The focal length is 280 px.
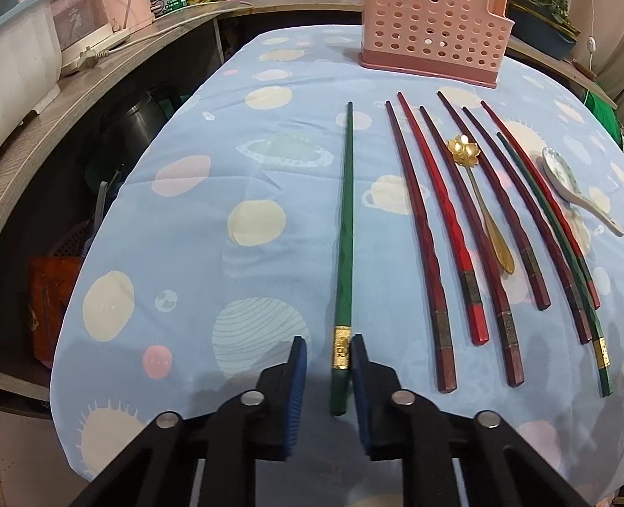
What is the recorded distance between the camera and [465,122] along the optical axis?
0.218 metres

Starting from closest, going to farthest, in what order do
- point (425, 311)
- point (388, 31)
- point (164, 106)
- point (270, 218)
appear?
1. point (425, 311)
2. point (270, 218)
3. point (388, 31)
4. point (164, 106)

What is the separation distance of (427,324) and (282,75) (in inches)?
11.56

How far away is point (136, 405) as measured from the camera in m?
0.110

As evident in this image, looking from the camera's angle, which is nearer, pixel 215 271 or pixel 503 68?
pixel 215 271

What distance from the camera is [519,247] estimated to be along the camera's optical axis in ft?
0.479

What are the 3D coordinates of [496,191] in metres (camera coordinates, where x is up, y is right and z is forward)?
(0.047, 0.131, 0.170)

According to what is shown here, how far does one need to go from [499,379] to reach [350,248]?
0.106 meters

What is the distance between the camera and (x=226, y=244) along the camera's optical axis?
157 mm

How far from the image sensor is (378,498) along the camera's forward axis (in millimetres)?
86

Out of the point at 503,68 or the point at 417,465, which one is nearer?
the point at 417,465

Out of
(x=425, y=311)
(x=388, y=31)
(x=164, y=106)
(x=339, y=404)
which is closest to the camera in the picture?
(x=339, y=404)

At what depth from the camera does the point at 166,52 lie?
429 millimetres

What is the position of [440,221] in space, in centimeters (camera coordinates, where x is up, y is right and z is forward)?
(2.0, 7.7, 15.9)

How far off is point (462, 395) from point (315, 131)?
20.2cm

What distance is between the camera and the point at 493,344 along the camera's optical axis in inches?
4.63

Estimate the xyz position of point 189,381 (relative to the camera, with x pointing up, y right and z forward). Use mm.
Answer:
(-60, -60, 118)

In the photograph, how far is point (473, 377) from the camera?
0.363 feet

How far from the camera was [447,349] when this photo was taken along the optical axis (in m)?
0.117

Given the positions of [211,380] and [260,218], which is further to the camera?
[260,218]

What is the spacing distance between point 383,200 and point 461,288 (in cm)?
7.0

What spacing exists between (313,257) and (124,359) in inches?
4.77

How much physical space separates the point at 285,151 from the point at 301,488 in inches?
8.02
